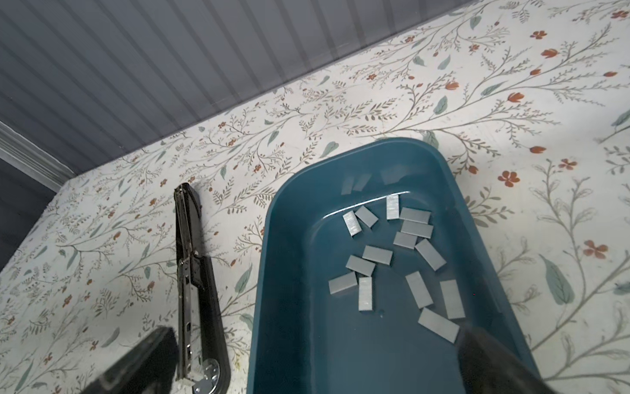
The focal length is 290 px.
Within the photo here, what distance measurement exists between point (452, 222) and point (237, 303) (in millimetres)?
229

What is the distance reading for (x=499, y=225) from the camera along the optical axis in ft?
0.811

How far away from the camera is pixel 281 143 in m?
0.449

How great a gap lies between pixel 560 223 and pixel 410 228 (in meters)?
0.115

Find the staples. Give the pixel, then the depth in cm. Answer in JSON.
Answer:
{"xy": [377, 254], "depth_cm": 27.1}

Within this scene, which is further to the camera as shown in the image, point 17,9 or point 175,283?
point 17,9

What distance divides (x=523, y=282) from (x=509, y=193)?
7.6 centimetres

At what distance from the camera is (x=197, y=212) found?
16.82 inches

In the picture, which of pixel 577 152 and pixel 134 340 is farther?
pixel 134 340

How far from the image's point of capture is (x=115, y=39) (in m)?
0.529

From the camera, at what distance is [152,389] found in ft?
0.279

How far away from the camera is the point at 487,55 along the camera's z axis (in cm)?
36.4

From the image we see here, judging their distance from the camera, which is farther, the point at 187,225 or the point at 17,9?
the point at 17,9

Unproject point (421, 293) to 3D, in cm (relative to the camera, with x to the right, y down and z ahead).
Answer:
(8.6, 7.2, 23.8)

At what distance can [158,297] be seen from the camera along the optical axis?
14.78 inches

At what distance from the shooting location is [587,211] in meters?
0.225

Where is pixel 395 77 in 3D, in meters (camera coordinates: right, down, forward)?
(0.120, -0.168, 0.420)

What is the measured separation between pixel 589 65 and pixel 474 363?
0.358m
